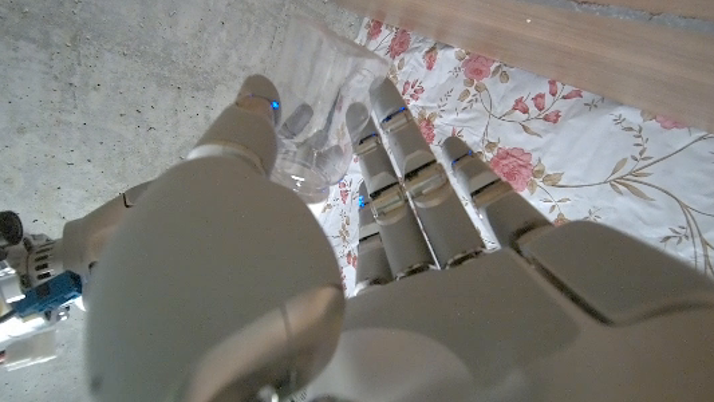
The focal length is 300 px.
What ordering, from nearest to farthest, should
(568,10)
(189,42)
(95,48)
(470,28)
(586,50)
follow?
(568,10), (586,50), (470,28), (95,48), (189,42)

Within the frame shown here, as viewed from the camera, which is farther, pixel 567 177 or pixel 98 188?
pixel 98 188

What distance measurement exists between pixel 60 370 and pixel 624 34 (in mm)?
1346

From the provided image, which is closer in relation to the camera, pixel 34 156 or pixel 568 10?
pixel 568 10

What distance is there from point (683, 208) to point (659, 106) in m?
0.124

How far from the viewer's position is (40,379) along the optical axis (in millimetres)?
826

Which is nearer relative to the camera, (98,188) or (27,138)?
(27,138)

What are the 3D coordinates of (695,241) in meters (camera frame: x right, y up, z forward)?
(0.410, -0.045, 0.363)

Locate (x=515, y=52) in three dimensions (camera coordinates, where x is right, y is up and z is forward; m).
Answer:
(0.222, 0.191, 0.420)

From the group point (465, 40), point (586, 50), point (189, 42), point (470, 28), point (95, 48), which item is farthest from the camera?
point (189, 42)

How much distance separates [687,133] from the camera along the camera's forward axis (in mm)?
366

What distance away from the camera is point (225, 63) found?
0.701 meters

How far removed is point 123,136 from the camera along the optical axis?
0.652 m

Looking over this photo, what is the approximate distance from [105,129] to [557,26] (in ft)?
2.607

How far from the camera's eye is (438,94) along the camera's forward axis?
2.028 ft

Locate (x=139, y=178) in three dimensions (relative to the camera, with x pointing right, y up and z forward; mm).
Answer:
(-520, 49, 714)

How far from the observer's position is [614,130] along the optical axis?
1.357 ft

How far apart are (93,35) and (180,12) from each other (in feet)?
0.510

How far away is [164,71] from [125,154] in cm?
19.5

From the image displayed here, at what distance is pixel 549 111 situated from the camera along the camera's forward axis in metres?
0.469

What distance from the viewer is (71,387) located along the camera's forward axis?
0.897 metres

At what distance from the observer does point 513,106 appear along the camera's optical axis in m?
0.508

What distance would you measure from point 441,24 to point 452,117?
169 mm
